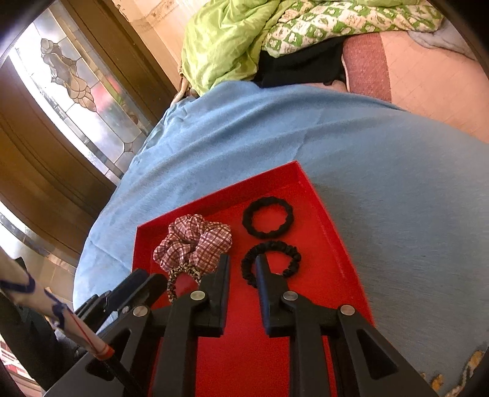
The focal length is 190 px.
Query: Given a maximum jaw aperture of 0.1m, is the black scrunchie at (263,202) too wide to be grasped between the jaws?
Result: No
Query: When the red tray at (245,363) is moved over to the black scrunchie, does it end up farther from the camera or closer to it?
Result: Farther
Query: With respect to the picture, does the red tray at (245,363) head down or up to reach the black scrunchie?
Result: Up
